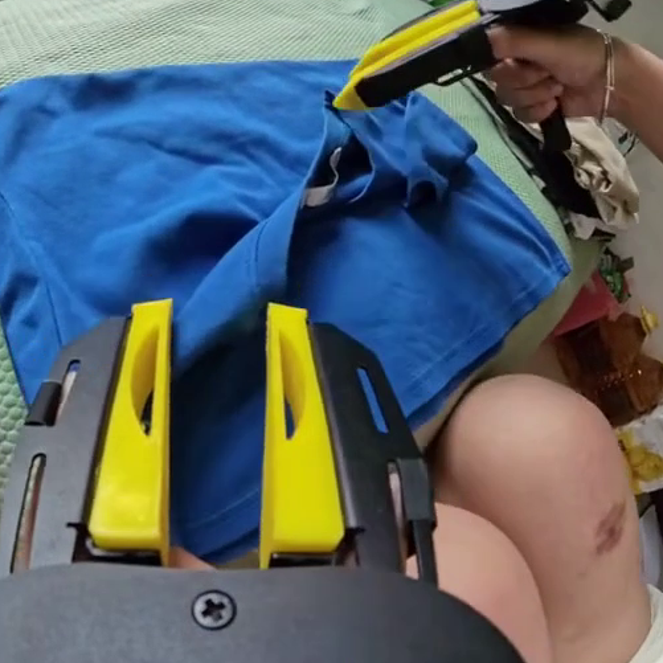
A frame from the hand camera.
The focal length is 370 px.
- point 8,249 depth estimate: 16 cm.
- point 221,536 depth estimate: 18 cm.
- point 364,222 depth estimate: 30 cm.
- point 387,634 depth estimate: 5 cm.
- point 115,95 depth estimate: 25 cm.
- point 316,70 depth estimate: 38 cm.
